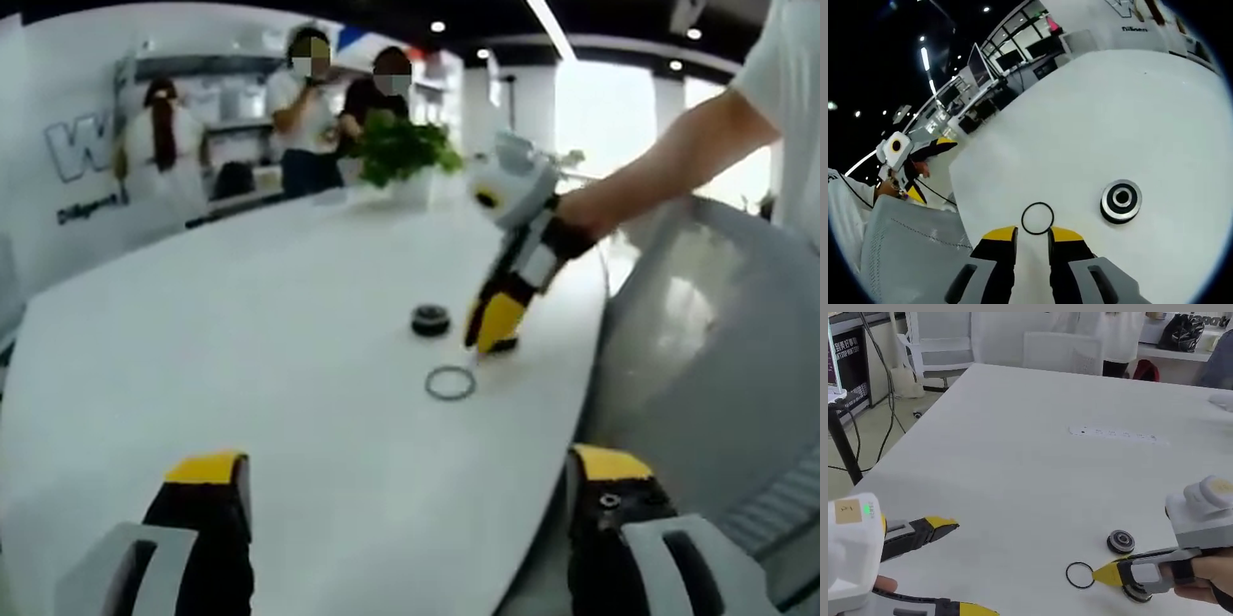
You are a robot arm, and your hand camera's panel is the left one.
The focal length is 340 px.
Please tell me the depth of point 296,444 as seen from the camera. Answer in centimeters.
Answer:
23.2 centimeters.
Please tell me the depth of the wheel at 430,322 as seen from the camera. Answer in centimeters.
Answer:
35.8 centimeters.
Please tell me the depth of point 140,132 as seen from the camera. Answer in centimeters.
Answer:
101.6 centimeters.
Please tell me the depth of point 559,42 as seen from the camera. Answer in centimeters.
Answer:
316.5 centimeters.
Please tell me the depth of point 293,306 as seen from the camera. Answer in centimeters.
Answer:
43.7 centimeters.
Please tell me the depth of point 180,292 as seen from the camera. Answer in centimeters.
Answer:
49.3 centimeters.
